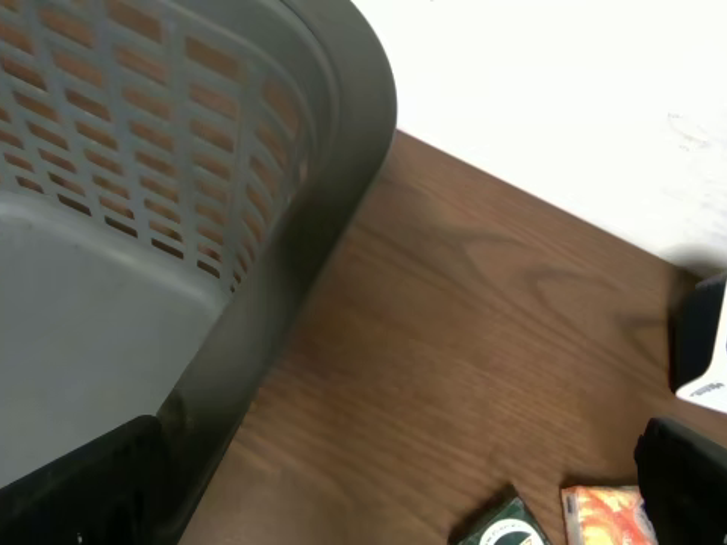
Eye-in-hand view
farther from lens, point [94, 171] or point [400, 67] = point [400, 67]
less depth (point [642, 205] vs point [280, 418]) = point [280, 418]
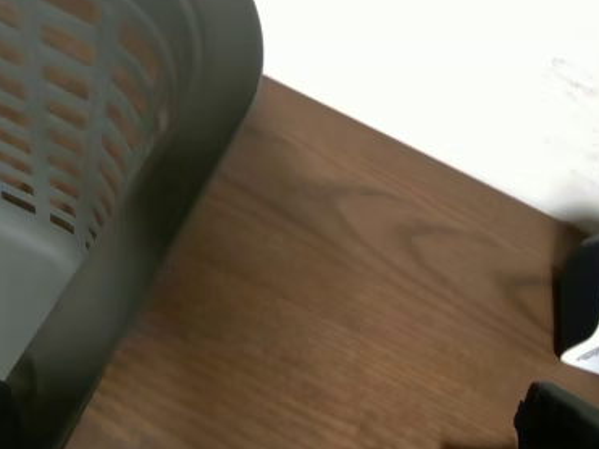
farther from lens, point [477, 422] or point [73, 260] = point [477, 422]
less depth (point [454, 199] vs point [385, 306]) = point [385, 306]
